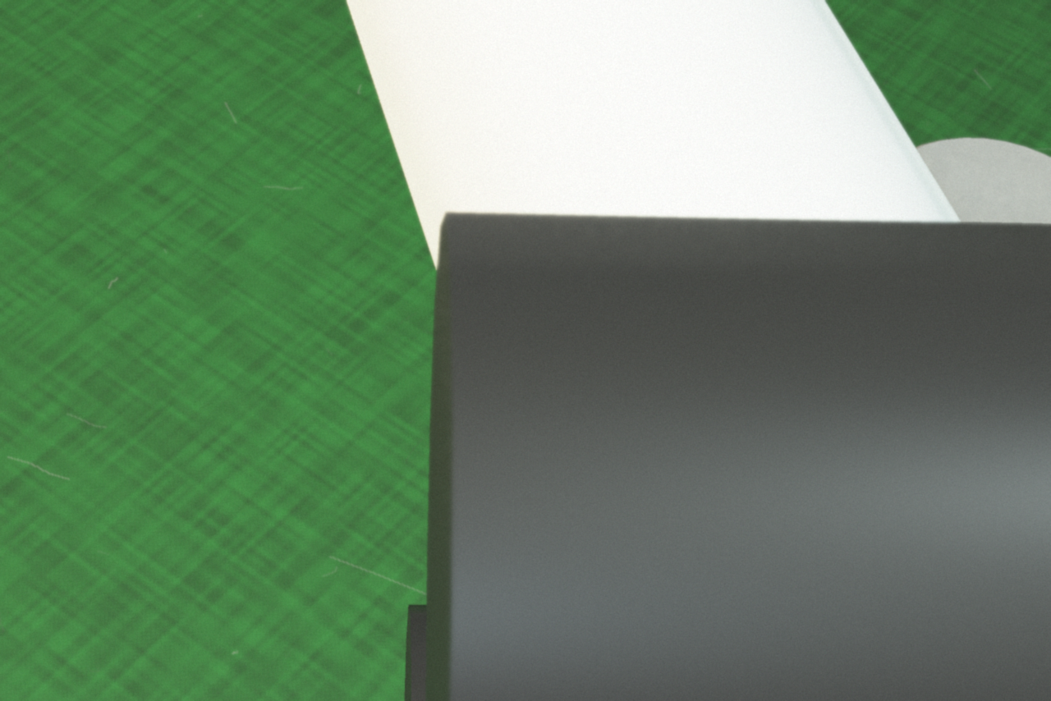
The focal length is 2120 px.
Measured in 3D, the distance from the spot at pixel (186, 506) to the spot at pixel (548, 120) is 381 mm.
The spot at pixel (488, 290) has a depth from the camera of 210 mm.
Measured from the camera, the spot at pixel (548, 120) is 260 mm away.
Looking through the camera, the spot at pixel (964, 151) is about 542 mm away.
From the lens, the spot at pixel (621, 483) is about 199 mm away.
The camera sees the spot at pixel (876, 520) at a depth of 200 mm.
